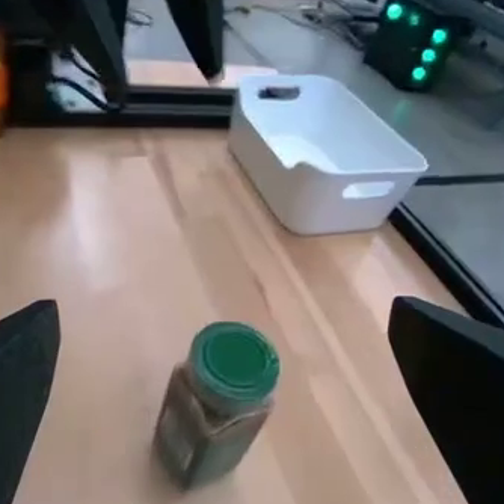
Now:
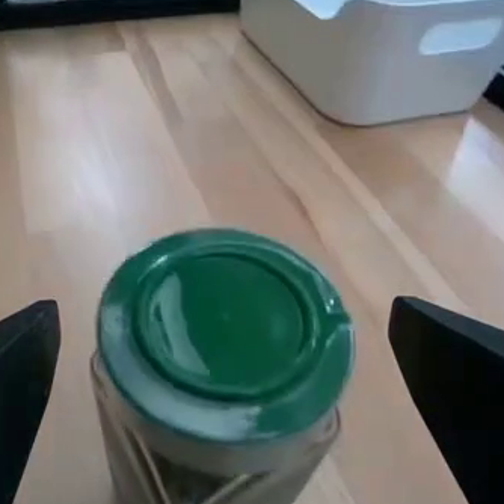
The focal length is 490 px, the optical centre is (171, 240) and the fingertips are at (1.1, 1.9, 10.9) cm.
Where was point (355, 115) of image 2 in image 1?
[300, 228]
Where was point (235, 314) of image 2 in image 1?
[236, 357]
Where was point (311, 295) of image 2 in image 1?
[267, 351]
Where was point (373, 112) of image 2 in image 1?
[312, 227]
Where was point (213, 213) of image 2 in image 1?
[205, 287]
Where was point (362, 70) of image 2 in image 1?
[307, 203]
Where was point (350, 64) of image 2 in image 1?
[300, 198]
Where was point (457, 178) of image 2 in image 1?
[360, 280]
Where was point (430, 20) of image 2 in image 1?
[350, 180]
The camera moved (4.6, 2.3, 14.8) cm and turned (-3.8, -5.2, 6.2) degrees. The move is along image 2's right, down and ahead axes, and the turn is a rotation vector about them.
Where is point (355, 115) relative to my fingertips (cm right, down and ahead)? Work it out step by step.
Match in image 1: (300, 228)
Lens distortion: small
Corrected for the turn = (300, 228) rotated by (3.8, 5.2, -6.2) degrees = (346, 178)
Disparity in y = 178 - 115 = 63 px
Pixels from centre = 178 - 240 = -62 px
Depth = (focal length · move down - pixels from centre · move ahead) / disparity = (490 · 2.3 - (-62) · 14.8) / 63 = (1127 - (-917.6)) / 63 = 2044.6 / 63 = 32.5 cm
Right of the camera = (x - centre x) · depth / focal length = (355 - 171) · 32.5 / 490 = 12.2 cm
Down from the camera = (y - centre y) · depth / focal length = (115 - 240) · 32.5 / 490 = -8.3 cm
Offset = (right, down, depth) - fingertips = (12.2, -8.3, 32.5) - (1.1, 1.9, 10.9) = (11.1, -10.2, 21.6) cm
Would the fingertips close on that exact spot? no
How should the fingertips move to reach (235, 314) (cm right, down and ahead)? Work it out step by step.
Match in image 1: (236, 357)
Lens distortion: small
Corrected for the turn = (236, 357) rotated by (3.8, 5.2, -6.2) degrees = (291, 315)
Disparity in x = 291 - 235 = 56 px
Pixels from centre = 291 - 171 = 120 px
Depth = (focal length · move right - pixels from centre · move ahead) / disparity = (490 · 4.6 - 120 · 14.8) / 56 = (2254 - 1776) / 56 = 478 / 56 = 8.5 cm
Right of the camera = (x - centre x) · depth / focal length = (235 - 171) · 8.5 / 490 = 1.1 cm
Down from the camera = (y - centre y) · depth / focal length = (314 - 240) · 8.5 / 490 = 1.3 cm
Offset = (right, down, depth) - fingertips = (1.1, 1.3, 8.5) - (1.1, 1.9, 10.9) = (0.0, -0.6, -2.4) cm
Would the fingertips close on that exact spot? maybe
